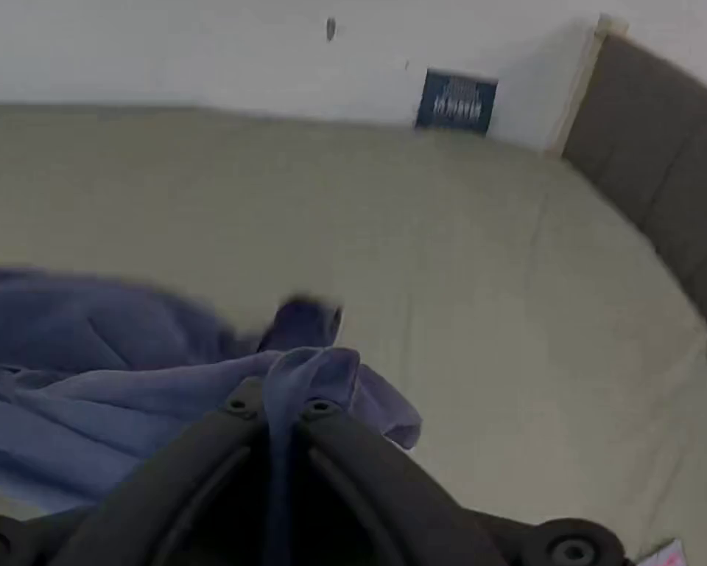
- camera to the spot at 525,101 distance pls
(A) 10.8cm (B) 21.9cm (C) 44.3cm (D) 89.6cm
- D
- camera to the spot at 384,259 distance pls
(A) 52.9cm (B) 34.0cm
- A
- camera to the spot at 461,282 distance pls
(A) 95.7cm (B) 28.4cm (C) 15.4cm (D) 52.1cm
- D
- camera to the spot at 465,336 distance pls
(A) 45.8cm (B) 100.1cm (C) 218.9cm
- A
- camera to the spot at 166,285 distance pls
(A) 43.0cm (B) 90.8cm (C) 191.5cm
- A
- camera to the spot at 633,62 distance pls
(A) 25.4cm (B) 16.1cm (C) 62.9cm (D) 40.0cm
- C
